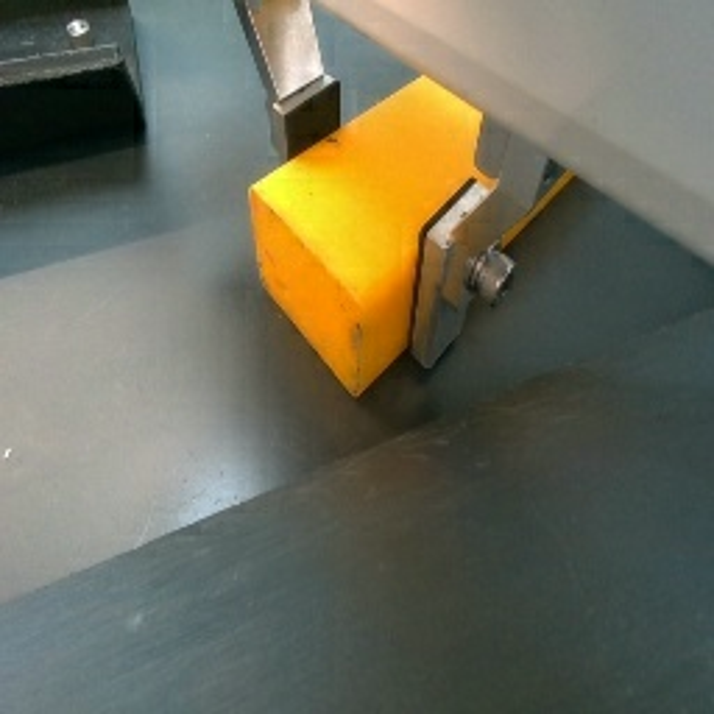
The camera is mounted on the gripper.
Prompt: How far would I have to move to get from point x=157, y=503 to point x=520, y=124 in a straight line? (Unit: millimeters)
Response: Close to 109 millimetres.

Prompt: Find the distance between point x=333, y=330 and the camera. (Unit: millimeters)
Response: 125 millimetres or so.

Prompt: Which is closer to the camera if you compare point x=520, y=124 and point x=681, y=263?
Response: Point x=520, y=124, I think.

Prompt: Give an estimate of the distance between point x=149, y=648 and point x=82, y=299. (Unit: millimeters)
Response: Estimated: 105 millimetres.

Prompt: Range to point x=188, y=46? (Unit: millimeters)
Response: The camera is 218 millimetres from point x=188, y=46.

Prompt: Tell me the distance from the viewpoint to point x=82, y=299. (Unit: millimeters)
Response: It's roughly 145 millimetres from the lens.

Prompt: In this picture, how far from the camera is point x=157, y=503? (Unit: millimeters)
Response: Looks like 117 millimetres.

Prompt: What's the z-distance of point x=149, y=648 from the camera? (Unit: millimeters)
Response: Looks like 72 millimetres.

